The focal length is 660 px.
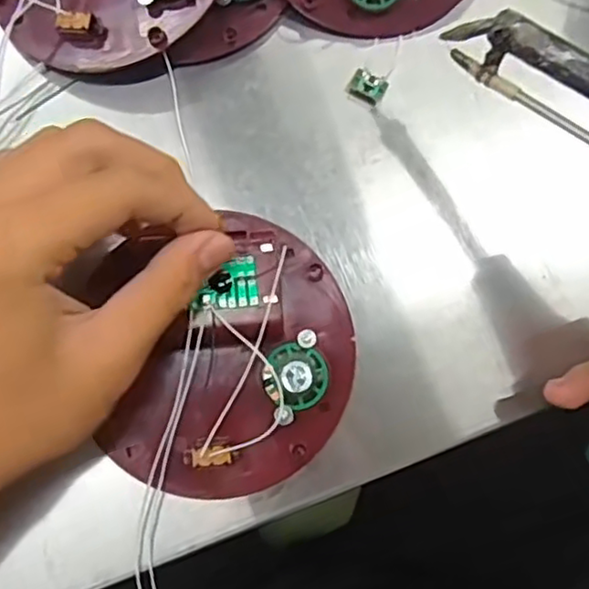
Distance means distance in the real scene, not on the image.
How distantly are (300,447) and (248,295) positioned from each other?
0.070 m

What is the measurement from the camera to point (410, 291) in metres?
0.434

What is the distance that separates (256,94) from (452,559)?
32.1cm

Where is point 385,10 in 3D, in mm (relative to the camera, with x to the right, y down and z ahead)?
(43, -135, 313)

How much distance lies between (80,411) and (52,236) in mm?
58

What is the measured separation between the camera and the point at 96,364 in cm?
21.4

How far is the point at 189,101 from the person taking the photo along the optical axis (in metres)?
0.403

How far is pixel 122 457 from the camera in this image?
0.923ft

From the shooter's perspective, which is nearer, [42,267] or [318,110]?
[42,267]

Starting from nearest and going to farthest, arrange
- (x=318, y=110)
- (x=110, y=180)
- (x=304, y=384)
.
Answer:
1. (x=110, y=180)
2. (x=304, y=384)
3. (x=318, y=110)

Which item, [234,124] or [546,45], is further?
[234,124]

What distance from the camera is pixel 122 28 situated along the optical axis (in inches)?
11.35

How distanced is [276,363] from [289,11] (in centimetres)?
16.9

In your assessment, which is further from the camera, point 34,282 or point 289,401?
point 289,401

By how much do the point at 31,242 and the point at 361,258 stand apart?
272 millimetres

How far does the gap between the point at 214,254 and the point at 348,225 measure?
0.198m

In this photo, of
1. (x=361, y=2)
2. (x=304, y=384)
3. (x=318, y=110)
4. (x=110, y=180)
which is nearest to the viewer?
(x=110, y=180)

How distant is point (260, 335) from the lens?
27.6 cm

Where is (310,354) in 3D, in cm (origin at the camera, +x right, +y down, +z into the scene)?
(0.6, 2.6, 28.9)

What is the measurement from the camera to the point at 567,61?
0.762 ft

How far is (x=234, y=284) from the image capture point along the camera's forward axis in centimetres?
27.6

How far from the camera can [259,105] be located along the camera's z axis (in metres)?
0.410

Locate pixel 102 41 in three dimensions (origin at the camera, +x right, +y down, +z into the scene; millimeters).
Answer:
(-87, -114, 291)
